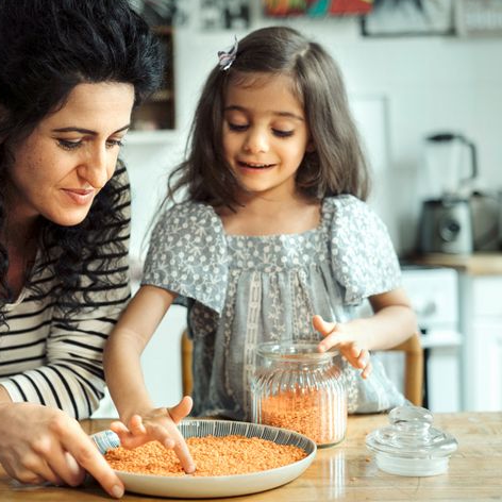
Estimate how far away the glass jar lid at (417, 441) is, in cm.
104.8
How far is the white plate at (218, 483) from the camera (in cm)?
96.8
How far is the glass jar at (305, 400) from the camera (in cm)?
117.6
